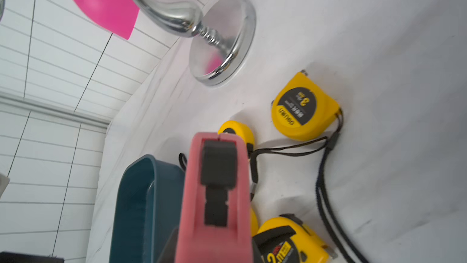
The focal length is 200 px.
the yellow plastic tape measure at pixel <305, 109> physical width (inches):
2.2
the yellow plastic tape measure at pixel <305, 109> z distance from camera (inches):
7.5
